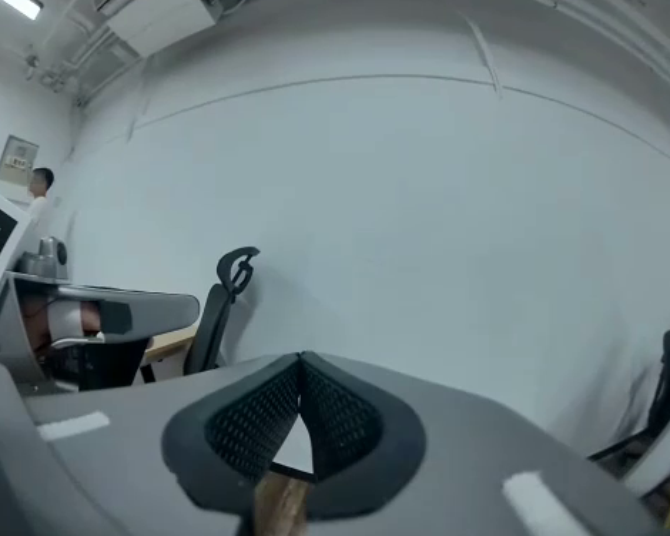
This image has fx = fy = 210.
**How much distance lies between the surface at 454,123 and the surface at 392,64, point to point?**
48.3 cm

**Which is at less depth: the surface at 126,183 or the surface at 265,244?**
the surface at 265,244

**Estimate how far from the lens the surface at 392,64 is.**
89.3 cm

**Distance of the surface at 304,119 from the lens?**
95.2 cm

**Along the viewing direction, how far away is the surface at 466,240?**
83.3 cm

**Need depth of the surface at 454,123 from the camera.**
85.1 cm

